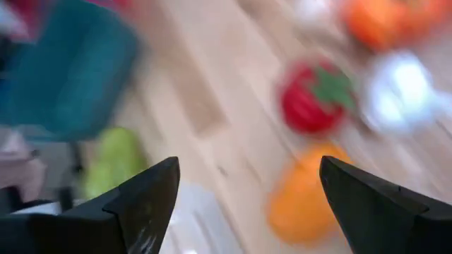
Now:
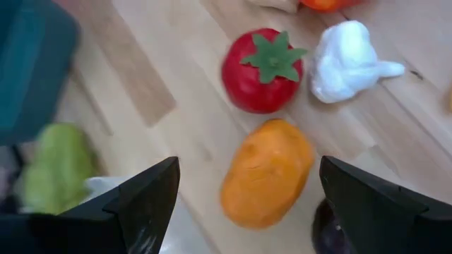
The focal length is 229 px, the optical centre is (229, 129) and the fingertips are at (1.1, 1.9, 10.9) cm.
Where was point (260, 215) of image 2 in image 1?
[306, 229]
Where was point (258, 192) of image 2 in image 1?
[306, 208]
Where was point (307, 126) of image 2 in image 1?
[355, 151]
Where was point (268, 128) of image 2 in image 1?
[316, 149]
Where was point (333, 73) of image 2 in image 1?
[386, 101]
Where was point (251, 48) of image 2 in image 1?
[311, 76]
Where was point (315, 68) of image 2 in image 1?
[365, 96]
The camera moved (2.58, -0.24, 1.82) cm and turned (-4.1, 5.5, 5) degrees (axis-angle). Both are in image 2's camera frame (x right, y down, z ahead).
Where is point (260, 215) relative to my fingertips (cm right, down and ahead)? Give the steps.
Same point in image 1: (306, 229)
Lens distortion: small
Without the rotation = (306, 229) rotated by (4.1, -5.5, -5) degrees = (288, 202)
Shift in x = 288 − 260 = 28 px
Pixels from centre = 288 − 229 = 59 px
Depth = (focal length × move right − pixels from centre × move ahead) / shift = (229 × 2.58 − 59 × 1.82) / 28 = (590.82 − 107.38) / 28 = 483.44 / 28 = 17.3 cm
Right of the camera = (x − centre x) × depth / focal length = (260 − 229) × 17.3 / 229 = 2.3 cm
Down from the camera = (y − centre y) × depth / focal length = (215 − 129) × 17.3 / 229 = 6.5 cm
From the fingertips = (right, down, depth) − fingertips = (2.3, 6.5, 17.3) − (1.1, 1.9, 10.9) = (1.2, 4.6, 6.4) cm
Is that point where the fingertips would close? no
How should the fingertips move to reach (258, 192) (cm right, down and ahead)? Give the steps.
Same point in image 1: (306, 208)
Lens distortion: small
Without the rotation = (306, 208) rotated by (4.1, -5.5, -5) degrees = (286, 182)
Shift in x = 286 − 258 = 28 px
Pixels from centre = 286 − 229 = 57 px
Depth = (focal length × move right − pixels from centre × move ahead) / shift = (229 × 2.58 − 57 × 1.82) / 28 = (590.82 − 103.74) / 28 = 487.08 / 28 = 17.4 cm
Right of the camera = (x − centre x) × depth / focal length = (258 − 229) × 17.4 / 229 = 2.2 cm
Down from the camera = (y − centre y) × depth / focal length = (192 − 129) × 17.4 / 229 = 4.8 cm
From the fingertips = (right, down, depth) − fingertips = (2.2, 4.8, 17.4) − (1.1, 1.9, 10.9) = (1.1, 2.9, 6.5) cm
Is that point where the fingertips would close? no
